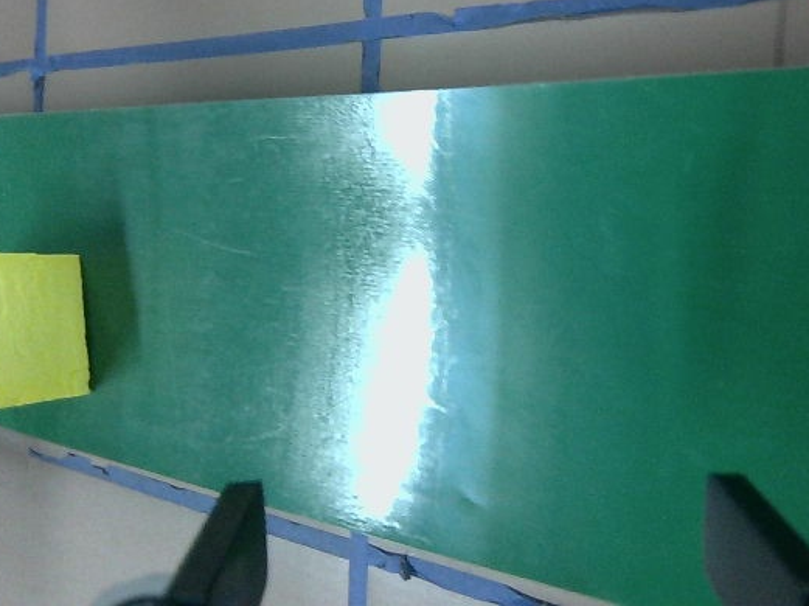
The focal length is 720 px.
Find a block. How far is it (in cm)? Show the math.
Position in the image: (6, 353)
Edges: (9, 254), (9, 407)
Size in pixels = 407 − 254 = 153 px
True size ≈ 6.3 cm
Depth = focal length × true size ÷ size in pixels = 720 × 6.3 ÷ 153 = 29.6 cm
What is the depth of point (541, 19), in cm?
28.7
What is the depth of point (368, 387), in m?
0.250
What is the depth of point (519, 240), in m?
0.224
